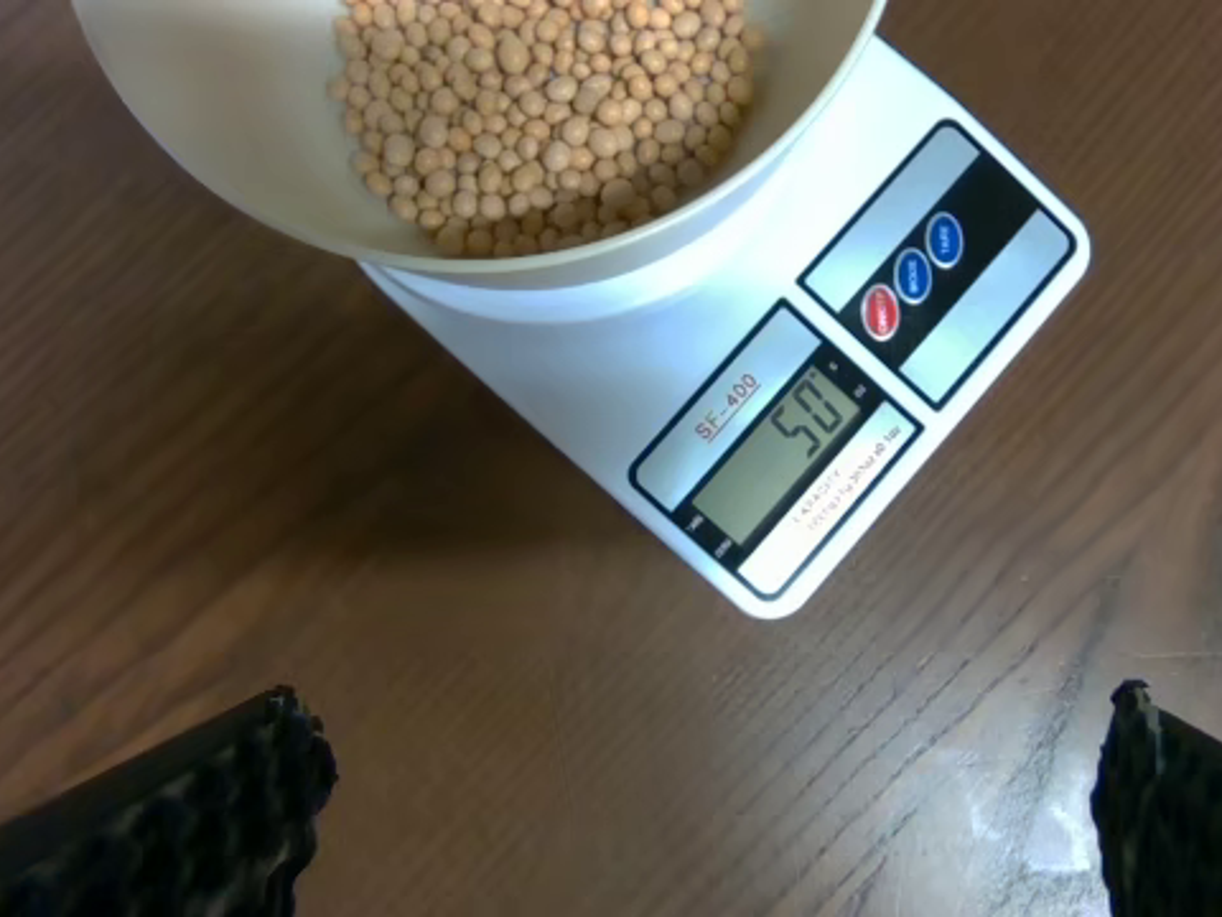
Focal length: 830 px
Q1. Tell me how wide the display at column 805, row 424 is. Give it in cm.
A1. 1.9 cm wide.

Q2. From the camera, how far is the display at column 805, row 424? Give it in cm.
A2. It's 23.8 cm away.

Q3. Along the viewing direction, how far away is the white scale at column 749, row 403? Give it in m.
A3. 0.237 m, roughly.

